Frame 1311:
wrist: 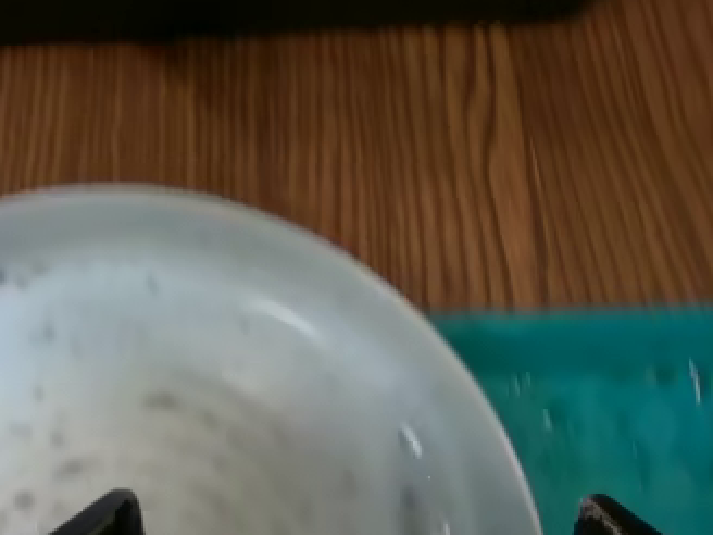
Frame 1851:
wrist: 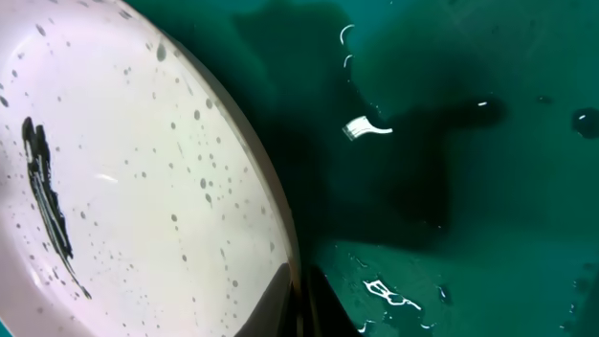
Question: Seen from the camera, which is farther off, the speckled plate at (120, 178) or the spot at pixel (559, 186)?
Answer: speckled plate at (120, 178)

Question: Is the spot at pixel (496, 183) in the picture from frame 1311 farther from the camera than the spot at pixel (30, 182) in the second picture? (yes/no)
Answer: yes

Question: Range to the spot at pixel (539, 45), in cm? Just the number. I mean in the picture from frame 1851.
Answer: 8.1

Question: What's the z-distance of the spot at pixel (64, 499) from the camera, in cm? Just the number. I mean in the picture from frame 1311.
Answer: 16.7

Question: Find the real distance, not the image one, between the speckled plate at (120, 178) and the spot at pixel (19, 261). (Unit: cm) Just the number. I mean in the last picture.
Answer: 10.9

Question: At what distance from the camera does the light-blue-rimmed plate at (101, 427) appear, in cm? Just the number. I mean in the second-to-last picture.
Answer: 17.1

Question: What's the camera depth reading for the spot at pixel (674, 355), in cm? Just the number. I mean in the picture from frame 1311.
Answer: 18.8

